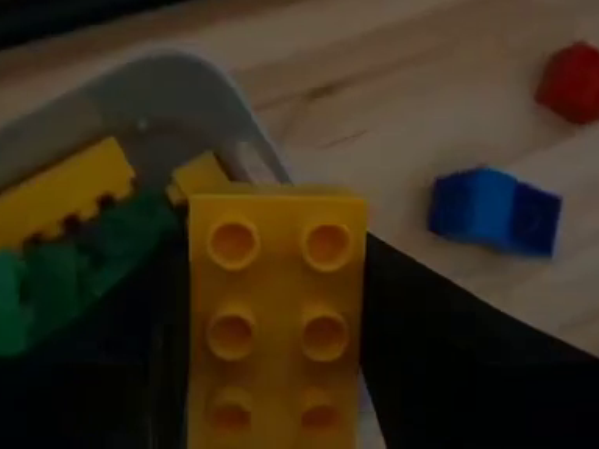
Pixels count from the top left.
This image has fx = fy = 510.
From what you can see, is the small blue block at (495, 212) narrow enough to fit between fingers opened to 1.7 centimetres? True or false?
false
Reply with right or left: which side of the red block at (585, 75) is the yellow two-by-four studded block at (276, 237) on in the image?
left
Which way across the photo must the small blue block at (495, 212) be dragged so that it reaches the yellow two-by-four studded block at (276, 237)? Answer right or left.
left
Looking from the yellow two-by-four studded block at (276, 237) in the image, is the red block at (585, 75) up or down?
up
If the yellow two-by-four studded block at (276, 237) were pushed to the small blue block at (495, 212), would it move closer to the viewer or farther from the viewer?
farther
Considering only the image's vertical axis, to reach the small blue block at (495, 212), which way does the red block at (585, 75) need to move?
down
To get to the red block at (585, 75), which way along the depth axis does the yellow two-by-four studded block at (276, 237) move, closer to the camera or farther from it?
farther
